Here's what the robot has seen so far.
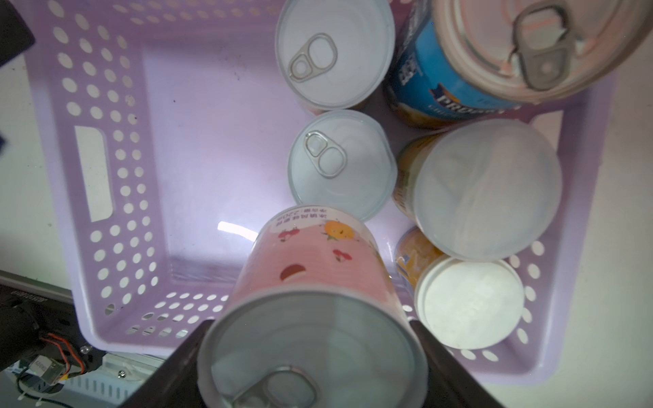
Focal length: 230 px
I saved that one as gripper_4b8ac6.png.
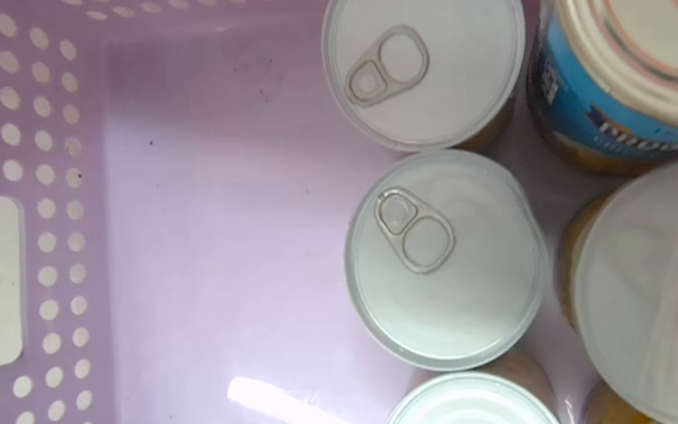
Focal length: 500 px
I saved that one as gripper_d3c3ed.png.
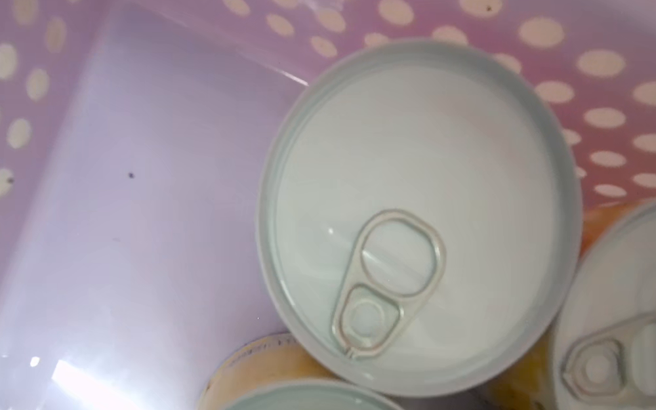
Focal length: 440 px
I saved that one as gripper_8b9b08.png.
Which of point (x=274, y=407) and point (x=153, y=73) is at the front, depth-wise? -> point (x=274, y=407)
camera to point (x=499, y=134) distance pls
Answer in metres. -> 0.108 m
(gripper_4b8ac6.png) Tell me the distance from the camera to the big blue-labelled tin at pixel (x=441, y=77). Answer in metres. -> 0.112 m
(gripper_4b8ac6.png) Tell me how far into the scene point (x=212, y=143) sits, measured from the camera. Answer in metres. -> 0.228 m
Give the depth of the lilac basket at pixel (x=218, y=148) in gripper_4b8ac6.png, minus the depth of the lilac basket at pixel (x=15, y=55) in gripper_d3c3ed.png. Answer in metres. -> -0.035 m
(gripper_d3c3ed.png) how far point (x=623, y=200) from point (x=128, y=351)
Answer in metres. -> 0.260 m
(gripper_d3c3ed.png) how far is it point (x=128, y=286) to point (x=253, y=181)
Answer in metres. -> 0.089 m
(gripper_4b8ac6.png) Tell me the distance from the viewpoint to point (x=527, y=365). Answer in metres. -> 0.154 m
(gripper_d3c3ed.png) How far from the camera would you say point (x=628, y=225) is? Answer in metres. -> 0.140 m
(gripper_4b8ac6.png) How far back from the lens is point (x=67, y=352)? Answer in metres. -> 0.274 m
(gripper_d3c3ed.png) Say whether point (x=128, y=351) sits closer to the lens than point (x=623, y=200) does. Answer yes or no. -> no
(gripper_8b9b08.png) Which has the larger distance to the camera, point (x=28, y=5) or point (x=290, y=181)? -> point (x=28, y=5)
